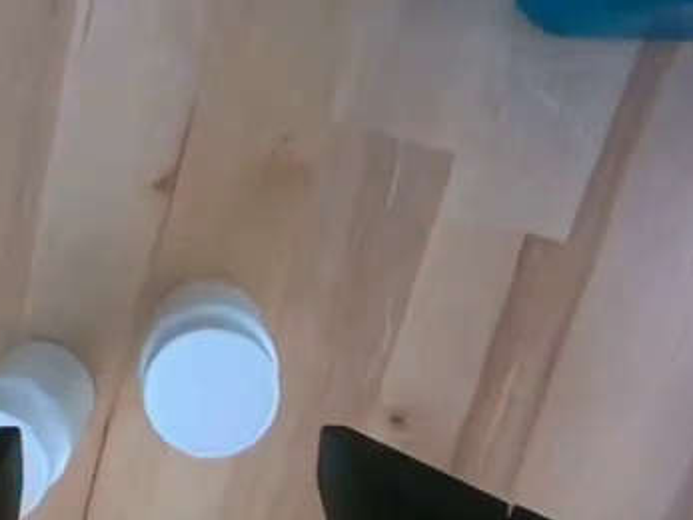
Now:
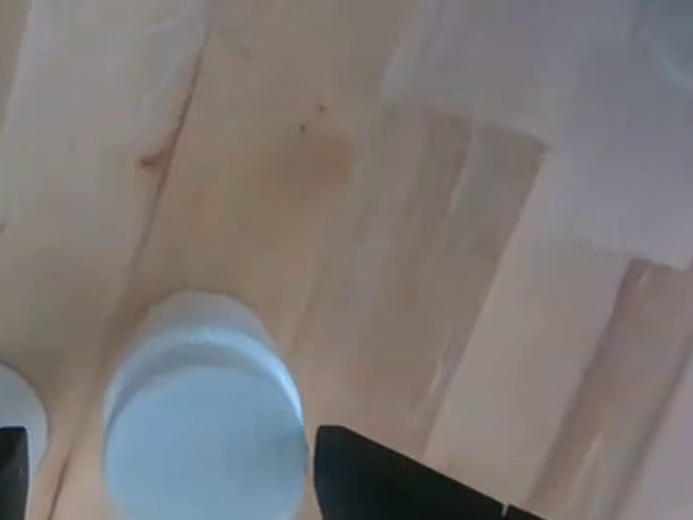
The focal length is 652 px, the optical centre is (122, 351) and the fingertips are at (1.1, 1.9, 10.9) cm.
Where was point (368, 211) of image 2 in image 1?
[326, 211]
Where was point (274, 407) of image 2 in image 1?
[258, 359]
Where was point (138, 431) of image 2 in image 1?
[164, 379]
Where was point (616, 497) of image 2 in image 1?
[528, 420]
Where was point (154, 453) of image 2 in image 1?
[179, 391]
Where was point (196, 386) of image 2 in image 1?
[202, 346]
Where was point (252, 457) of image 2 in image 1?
[244, 395]
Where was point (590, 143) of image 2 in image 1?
[487, 150]
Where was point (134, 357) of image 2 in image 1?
[157, 330]
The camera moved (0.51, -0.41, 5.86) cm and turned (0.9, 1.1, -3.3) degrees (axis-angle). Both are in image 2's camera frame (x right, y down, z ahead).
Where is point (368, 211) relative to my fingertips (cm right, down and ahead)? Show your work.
Match in image 1: (326, 211)
Lens distortion: small
Without the rotation = (326, 211) rotated by (-0.9, -1.1, 3.3) degrees = (319, 234)
Disparity in x = 319 - 368 = -49 px
Pixels from centre = 319 - 122 = 197 px
Depth = (focal length * move right - pixels from centre * move ahead) / disparity = (652 * 0.51 - 197 * 5.86) / (-49) = (332.52 - 1154.42) / (-49) = -821.9 / (-49) = 16.8 cm
Right of the camera = (x - centre x) * depth / focal length = (368 - 122) * 16.8 / 652 = 6.3 cm
Down from the camera = (y - centre y) * depth / focal length = (211 - 351) * 16.8 / 652 = -3.6 cm
From the fingertips = (right, down, depth) - fingertips = (6.3, -3.6, 16.8) - (1.1, 1.9, 10.9) = (5.2, -5.5, 5.9) cm
Would the fingertips close on that exact spot? no
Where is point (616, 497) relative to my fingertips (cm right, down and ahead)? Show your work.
Match in image 1: (528, 420)
Lens distortion: small
Without the rotation = (528, 420) rotated by (-0.9, -1.1, 3.3) degrees = (507, 452)
Disparity in x = 507 - 616 = -109 px
Pixels from centre = 507 - 122 = 385 px
Depth = (focal length * move right - pixels from centre * move ahead) / disparity = (652 * 0.51 - 385 * 5.86) / (-109) = (332.52 - 2256.1) / (-109) = -1923.58 / (-109) = 17.6 cm
Right of the camera ≈ 13.5 cm
Down from the camera ≈ 4.0 cm
From the fingertips = (right, down, depth) - fingertips = (13.5, 4.0, 17.6) - (1.1, 1.9, 10.9) = (12.4, 2.1, 6.7) cm
Would the fingertips close on that exact spot? no
